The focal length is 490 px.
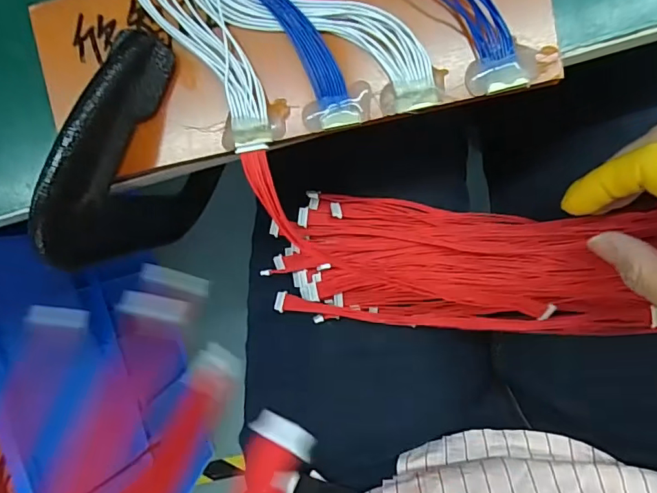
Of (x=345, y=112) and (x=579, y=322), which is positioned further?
(x=579, y=322)

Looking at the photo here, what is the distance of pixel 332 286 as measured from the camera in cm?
28.8

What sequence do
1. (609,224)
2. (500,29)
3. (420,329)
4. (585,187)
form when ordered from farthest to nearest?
(420,329) > (609,224) > (585,187) > (500,29)

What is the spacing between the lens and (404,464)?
30.8 cm

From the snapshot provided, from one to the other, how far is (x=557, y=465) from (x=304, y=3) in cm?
27.3

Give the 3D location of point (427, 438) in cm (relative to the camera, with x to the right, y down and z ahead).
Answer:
(6.6, 12.8, 32.1)

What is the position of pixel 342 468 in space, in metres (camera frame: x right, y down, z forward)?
(0.009, 0.147, 0.320)

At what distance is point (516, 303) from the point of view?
29.6 cm

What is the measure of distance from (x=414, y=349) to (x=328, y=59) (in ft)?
0.658

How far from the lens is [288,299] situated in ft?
0.976

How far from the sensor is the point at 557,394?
334 mm

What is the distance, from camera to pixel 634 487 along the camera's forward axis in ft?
0.875

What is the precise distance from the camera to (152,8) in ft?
0.631

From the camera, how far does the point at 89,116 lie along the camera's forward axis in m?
0.171

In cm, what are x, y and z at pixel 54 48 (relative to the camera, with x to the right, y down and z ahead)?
(-11.6, -8.4, 20.9)

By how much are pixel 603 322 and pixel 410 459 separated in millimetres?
147

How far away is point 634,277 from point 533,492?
12.9 cm

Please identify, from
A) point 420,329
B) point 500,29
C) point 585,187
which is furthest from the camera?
point 420,329

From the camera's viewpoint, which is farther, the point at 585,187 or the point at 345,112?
the point at 585,187

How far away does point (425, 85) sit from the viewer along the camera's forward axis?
0.178 meters

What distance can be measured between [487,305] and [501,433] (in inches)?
3.31

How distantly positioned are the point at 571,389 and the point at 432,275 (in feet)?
0.435

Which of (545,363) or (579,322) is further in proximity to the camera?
(545,363)
